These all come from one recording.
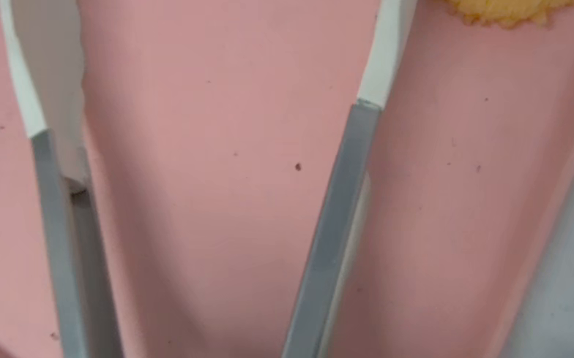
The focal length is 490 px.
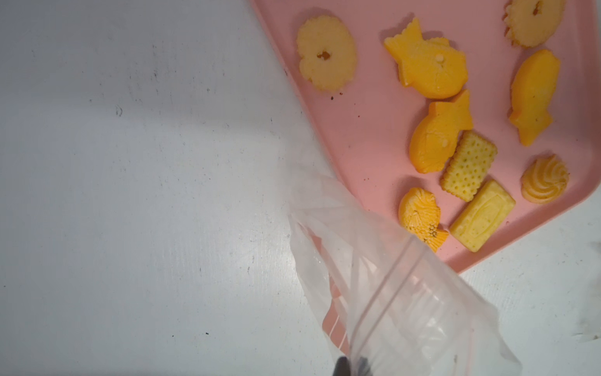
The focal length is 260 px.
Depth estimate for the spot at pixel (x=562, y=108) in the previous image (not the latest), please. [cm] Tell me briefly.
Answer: 14.3 cm or so.
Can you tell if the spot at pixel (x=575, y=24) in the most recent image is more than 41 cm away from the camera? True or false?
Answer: false
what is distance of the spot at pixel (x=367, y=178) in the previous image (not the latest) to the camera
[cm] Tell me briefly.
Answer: Approximately 14.0 cm.
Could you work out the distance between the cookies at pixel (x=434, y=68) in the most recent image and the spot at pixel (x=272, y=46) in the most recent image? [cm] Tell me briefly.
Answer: They're about 11.4 cm apart.
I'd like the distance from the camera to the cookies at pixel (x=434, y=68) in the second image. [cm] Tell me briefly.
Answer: I'd estimate 18.4 cm.
